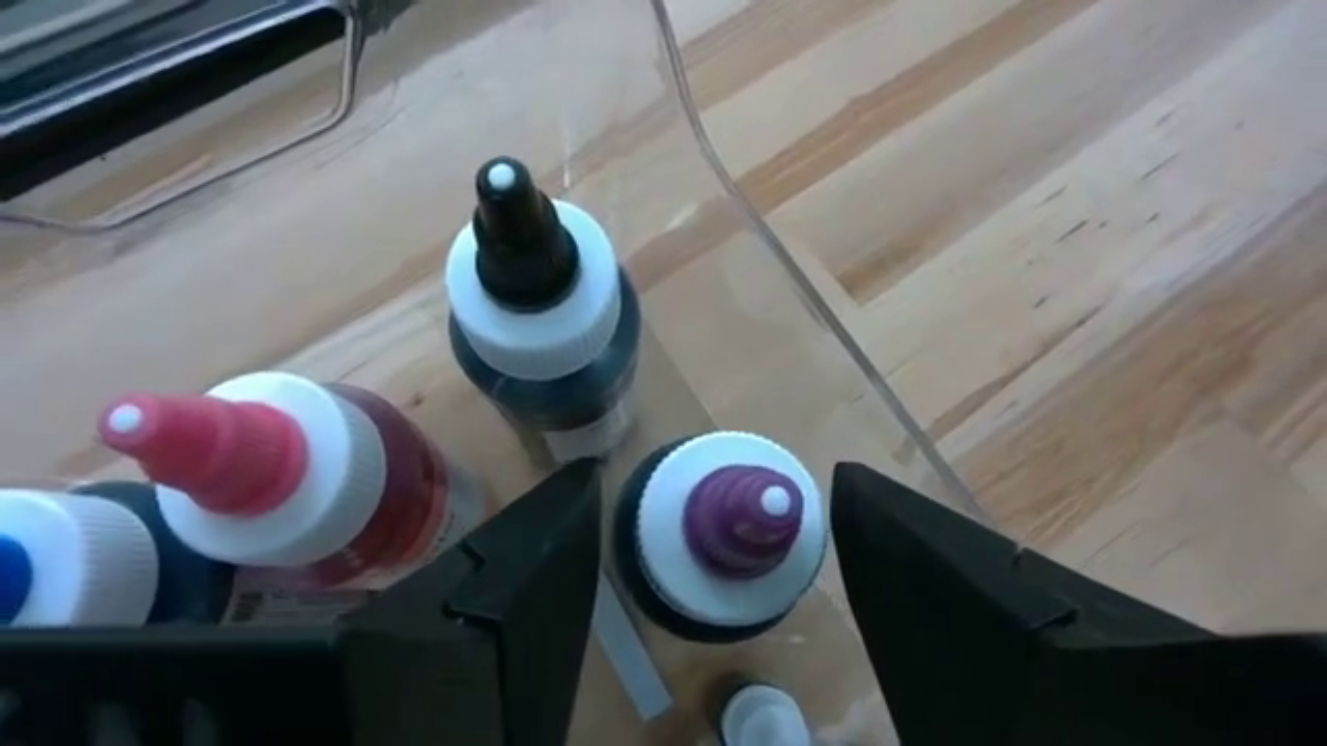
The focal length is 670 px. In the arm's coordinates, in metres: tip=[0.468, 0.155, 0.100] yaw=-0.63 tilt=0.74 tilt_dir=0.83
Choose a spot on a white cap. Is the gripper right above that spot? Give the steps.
White cap: at (79, 541)
Spot straight below the gripper: (730, 495)
Offset right in the image ≈ -0.092 m
Offset up in the image ≈ -0.009 m
Image right, in the arm's axes = (cos(yaw), sin(yaw)) = (cos(-0.63), sin(-0.63)) = (0.808, -0.589)
Image up, in the arm's axes = (-sin(yaw), cos(yaw)) = (0.589, 0.808)
Move = offset right * image right + offset up * image up = -0.092 * (0.808, -0.589) + (-0.009) * (0.589, 0.808) = (-0.080, 0.047) m
Target = tip + move = (0.468, 0.155) + (-0.080, 0.047) = (0.388, 0.202) m
Length of the move = sqrt((-0.080)^2 + 0.047^2) = 0.093 m
Lined up (within 0.02 m)? 0.093 >= 0.02, so no
